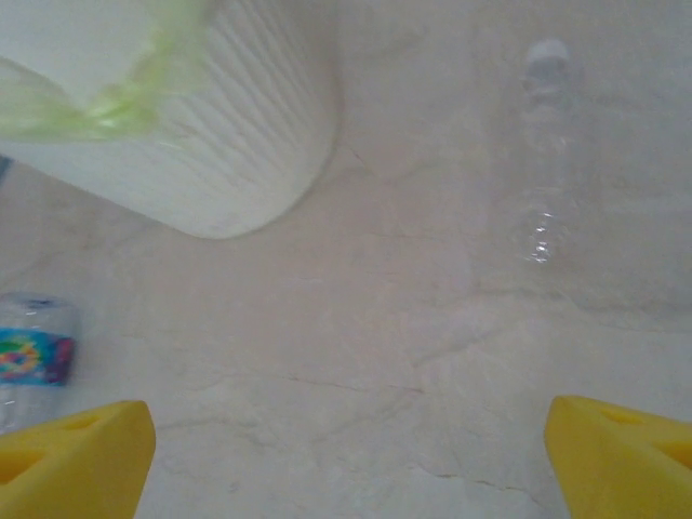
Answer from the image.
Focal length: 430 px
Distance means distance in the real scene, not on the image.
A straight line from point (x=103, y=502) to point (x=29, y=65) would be 18.5 cm long.
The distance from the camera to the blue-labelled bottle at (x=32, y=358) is 37.4 cm.
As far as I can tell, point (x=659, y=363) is 24.5 cm from the camera.
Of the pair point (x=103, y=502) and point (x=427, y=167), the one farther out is point (x=427, y=167).
